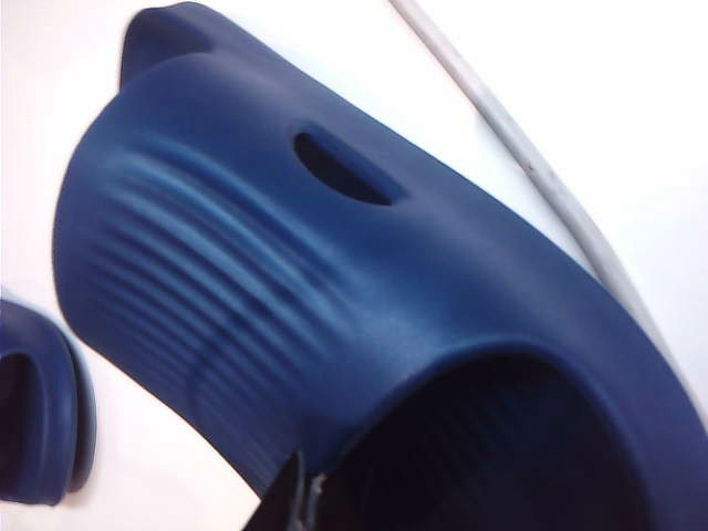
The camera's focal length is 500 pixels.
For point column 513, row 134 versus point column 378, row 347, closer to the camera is point column 378, row 347.
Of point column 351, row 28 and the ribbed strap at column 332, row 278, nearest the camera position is the ribbed strap at column 332, row 278.
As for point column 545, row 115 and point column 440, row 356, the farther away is point column 545, row 115.
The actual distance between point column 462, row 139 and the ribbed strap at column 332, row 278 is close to 9.1 centimetres.
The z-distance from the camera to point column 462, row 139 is 17.7 centimetres.
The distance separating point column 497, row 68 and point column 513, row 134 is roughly 2.4 centimetres.
